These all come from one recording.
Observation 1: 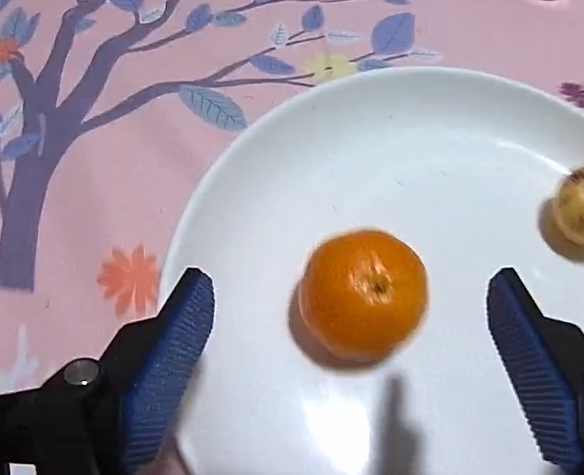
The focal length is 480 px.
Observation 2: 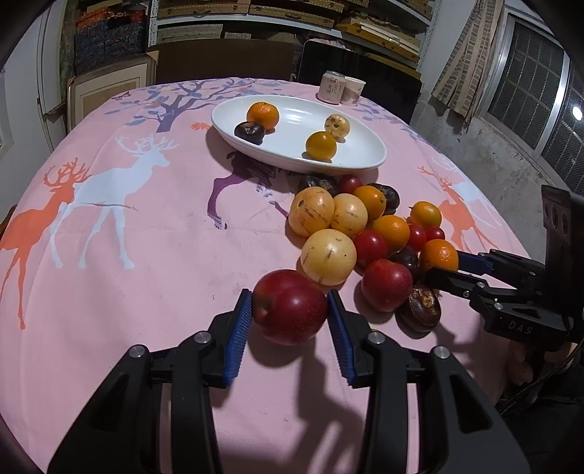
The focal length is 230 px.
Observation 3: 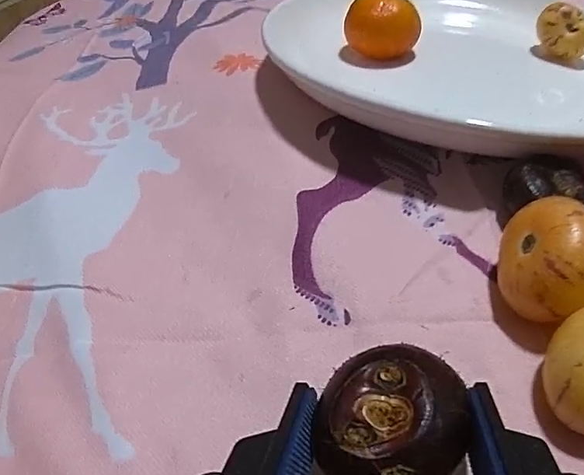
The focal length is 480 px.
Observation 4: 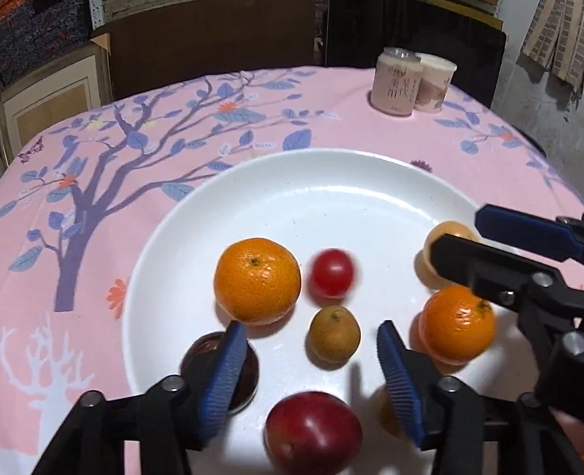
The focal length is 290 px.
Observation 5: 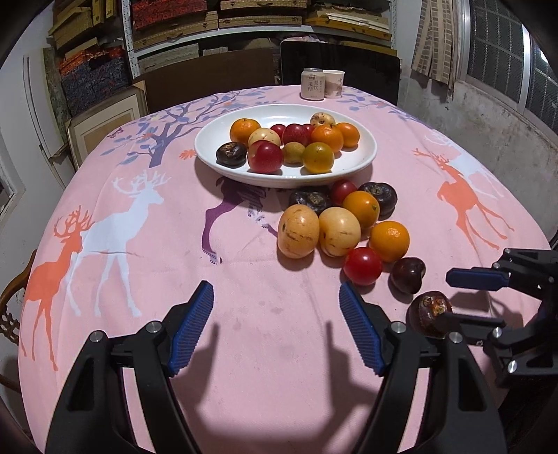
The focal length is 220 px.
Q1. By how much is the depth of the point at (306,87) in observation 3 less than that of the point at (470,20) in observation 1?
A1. 3.8 in

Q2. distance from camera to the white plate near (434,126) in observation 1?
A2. 9.2 in

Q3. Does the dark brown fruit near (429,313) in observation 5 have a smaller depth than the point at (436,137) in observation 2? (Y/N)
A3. Y

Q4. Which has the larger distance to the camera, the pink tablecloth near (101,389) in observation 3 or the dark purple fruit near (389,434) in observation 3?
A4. The pink tablecloth

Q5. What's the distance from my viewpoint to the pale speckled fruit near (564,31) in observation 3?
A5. 10.1 in

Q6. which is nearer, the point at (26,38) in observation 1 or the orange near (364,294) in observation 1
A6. The orange near (364,294) in observation 1

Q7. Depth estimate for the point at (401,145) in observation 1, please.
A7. 9.1 in

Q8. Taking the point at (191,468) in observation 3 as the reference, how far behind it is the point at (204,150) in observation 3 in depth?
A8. 4.6 in

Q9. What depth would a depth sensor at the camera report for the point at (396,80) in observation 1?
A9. 8.9 in

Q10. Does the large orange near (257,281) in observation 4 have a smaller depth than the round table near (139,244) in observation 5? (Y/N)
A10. Y

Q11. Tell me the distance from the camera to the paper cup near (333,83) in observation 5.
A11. 18.9 in

